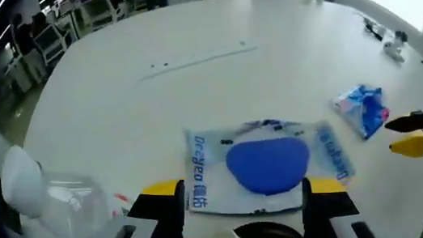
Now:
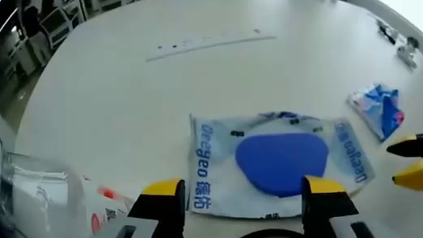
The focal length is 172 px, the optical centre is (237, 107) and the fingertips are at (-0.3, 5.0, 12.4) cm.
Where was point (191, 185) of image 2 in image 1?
[189, 188]
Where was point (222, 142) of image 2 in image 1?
[214, 150]
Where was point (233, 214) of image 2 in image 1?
[226, 211]
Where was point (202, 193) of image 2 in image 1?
[199, 195]
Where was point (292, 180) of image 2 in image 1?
[278, 180]
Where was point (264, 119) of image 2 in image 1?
[250, 127]
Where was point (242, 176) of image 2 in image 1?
[233, 178]
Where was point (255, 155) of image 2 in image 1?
[244, 159]
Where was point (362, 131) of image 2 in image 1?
[343, 131]
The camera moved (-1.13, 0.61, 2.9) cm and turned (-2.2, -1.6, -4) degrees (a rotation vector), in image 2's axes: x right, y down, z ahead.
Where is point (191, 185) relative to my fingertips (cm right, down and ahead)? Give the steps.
Same point in image 1: (189, 188)
Lens distortion: too large to triangulate
Estimated depth ~ 15.2 cm
Right of the camera ~ -4.6 cm
Down from the camera ~ 7.7 cm
From the fingertips = (right, down, depth) - fingertips = (-4.6, 7.7, 15.2) - (-0.3, 5.0, 12.4) = (-4.3, 2.7, 2.8) cm
Between the fingers? no
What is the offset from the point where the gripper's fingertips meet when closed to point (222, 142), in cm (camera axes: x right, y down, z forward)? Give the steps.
Same point in image 1: (214, 150)
Lens distortion: small
With the camera's turn undone = (214, 150) rotated by (2.2, 1.6, 4) degrees = (216, 141)
Parallax in x = 216 - 222 = -6 px, too small to triangulate
Estimated depth ~ 18.7 cm
Right of the camera = (x - centre x) * depth / focal length = (222 - 237) * 18.7 / 172 = -1.6 cm
Down from the camera = (y - centre y) * depth / focal length = (142 - 107) * 18.7 / 172 = 3.8 cm
From the fingertips = (right, down, depth) - fingertips = (-1.6, 3.8, 18.7) - (-0.3, 5.0, 12.4) = (-1.3, -1.2, 6.3) cm
Between the fingers? no
